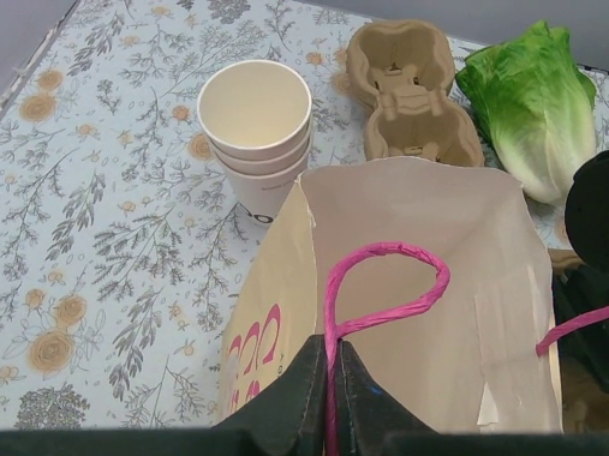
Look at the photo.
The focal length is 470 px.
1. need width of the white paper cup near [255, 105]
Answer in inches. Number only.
3.4
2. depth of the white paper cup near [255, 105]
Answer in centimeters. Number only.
38.1
